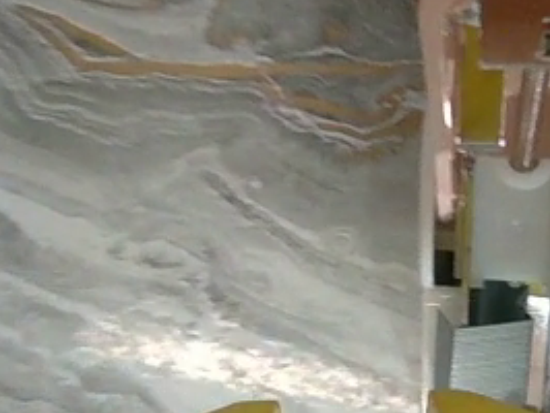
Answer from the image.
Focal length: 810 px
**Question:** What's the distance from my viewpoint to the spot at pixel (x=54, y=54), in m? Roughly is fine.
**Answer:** Approximately 0.14 m

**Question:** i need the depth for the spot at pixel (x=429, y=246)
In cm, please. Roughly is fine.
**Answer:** Approximately 11 cm

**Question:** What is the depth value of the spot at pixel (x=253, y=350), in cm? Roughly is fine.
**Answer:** Approximately 14 cm

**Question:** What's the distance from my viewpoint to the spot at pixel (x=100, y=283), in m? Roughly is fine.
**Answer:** Approximately 0.15 m

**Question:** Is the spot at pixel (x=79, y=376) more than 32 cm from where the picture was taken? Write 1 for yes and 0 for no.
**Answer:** 0

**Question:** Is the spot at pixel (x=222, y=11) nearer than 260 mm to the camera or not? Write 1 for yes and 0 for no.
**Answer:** 1

